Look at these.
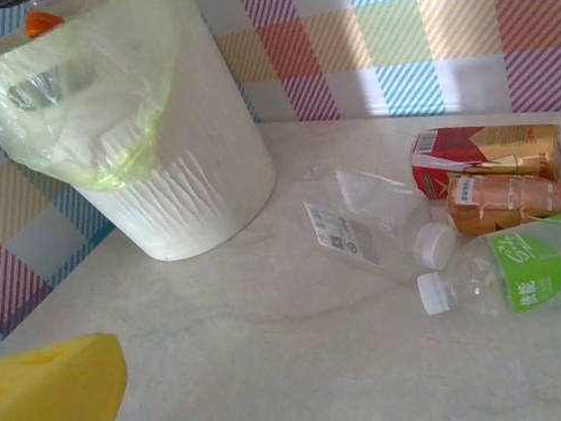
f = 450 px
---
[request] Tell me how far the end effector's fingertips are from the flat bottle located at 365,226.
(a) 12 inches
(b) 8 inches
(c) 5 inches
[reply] a
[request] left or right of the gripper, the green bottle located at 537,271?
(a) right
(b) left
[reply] a
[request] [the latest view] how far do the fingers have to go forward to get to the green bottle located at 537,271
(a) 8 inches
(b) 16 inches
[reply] a
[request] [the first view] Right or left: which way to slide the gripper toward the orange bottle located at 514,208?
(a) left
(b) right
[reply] b
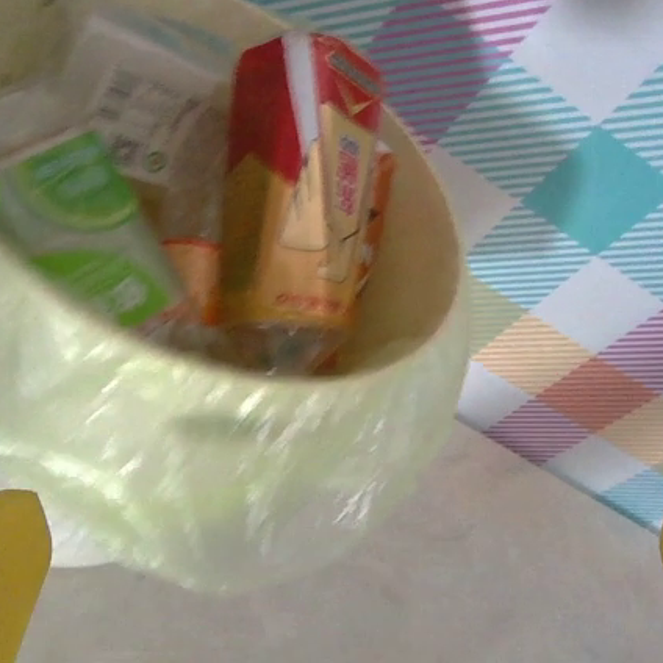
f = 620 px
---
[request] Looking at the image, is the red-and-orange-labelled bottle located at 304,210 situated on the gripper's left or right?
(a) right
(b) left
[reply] b
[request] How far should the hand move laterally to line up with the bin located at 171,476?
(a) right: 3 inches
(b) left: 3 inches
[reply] b
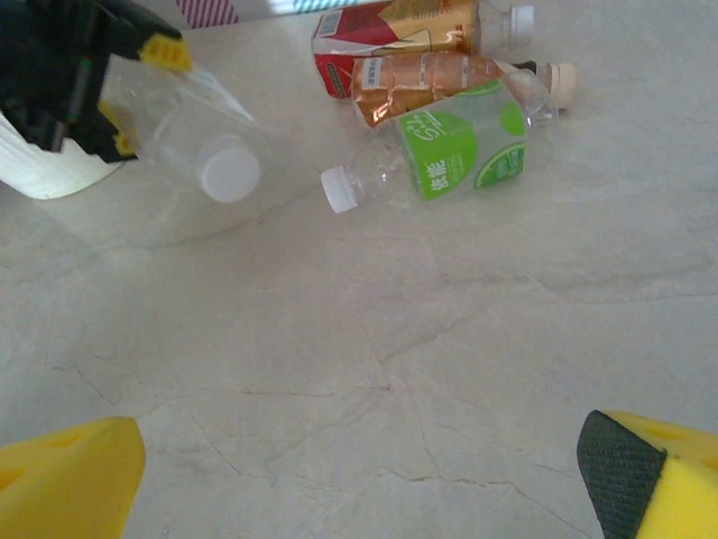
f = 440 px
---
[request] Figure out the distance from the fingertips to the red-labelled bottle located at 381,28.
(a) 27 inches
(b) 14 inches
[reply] b
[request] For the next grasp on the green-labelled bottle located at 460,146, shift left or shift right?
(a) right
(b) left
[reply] a
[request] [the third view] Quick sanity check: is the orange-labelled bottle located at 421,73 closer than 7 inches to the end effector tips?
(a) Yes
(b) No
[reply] b
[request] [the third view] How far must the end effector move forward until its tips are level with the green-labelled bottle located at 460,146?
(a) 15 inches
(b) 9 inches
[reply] b
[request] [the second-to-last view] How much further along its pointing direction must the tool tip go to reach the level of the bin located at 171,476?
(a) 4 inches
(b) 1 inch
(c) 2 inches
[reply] a
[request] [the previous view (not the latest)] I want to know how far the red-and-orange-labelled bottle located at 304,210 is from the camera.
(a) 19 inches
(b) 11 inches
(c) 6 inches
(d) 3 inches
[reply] b
